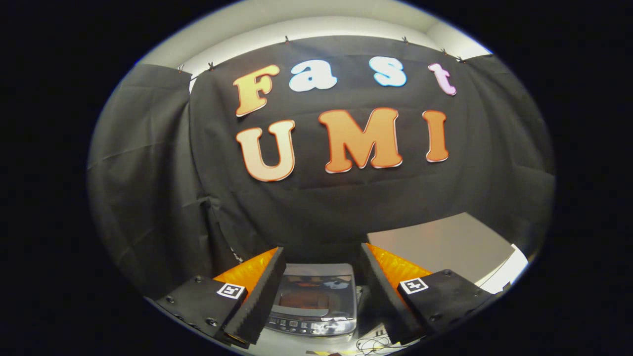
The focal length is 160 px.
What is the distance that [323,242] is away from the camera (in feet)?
2.671

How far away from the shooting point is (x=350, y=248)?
0.806m

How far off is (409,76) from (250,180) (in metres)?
1.088

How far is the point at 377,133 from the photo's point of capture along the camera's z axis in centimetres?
66.6

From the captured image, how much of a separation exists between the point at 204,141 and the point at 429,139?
1.277 meters

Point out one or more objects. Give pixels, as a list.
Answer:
- small washing machine (314, 301)
- pale ceiling (316, 7)
- square printed marker (231, 289)
- pale counter (445, 242)

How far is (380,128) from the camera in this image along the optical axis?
66.0 cm

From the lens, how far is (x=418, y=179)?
70.2 centimetres

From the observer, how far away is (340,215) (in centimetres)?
77.1

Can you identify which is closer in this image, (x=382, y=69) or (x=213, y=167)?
(x=382, y=69)

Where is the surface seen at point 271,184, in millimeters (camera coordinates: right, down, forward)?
(-247, 26, 773)

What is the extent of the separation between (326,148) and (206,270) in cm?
104.1

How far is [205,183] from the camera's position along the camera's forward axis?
2.490 feet

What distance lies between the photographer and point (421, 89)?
23.04 inches

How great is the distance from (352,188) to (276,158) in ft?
1.309

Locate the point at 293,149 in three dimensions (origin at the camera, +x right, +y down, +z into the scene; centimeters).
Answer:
(-13.0, -16.0, 72.3)

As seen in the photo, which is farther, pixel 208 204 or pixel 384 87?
pixel 208 204
